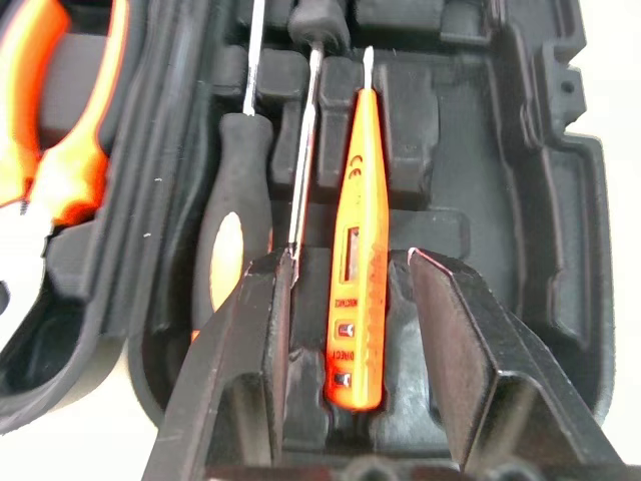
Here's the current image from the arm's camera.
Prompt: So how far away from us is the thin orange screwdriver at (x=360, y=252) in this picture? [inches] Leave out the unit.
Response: 4.8

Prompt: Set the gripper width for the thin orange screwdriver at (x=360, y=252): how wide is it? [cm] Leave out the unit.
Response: 1.7

